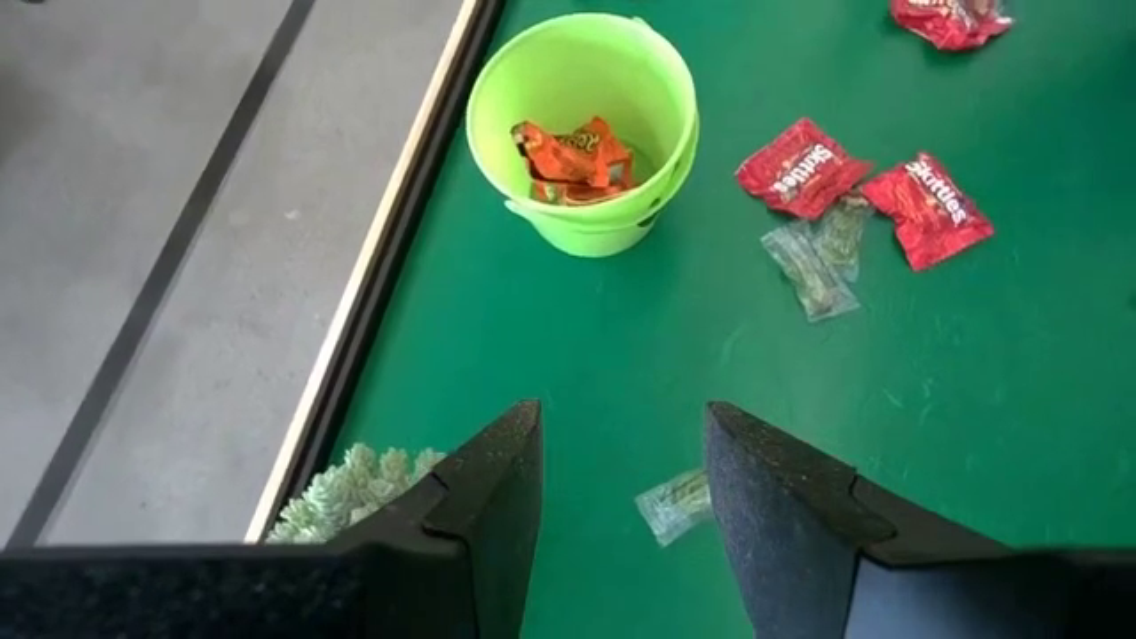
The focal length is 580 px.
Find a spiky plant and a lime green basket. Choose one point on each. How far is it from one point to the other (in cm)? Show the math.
Spiky plant: at (355, 489), depth ≈ 31.8 cm
Lime green basket: at (515, 89), depth ≈ 41.0 cm
Offset in the image plane ≈ 27.1 cm
Depth offset = 41.0 − 31.8 = 9.2 cm
Distance = √(offset in the image plane² + depth offset²) = √(27.1² + 9.2²) = 28.6 cm
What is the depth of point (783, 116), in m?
0.473
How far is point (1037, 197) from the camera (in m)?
0.427
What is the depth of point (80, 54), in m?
1.801
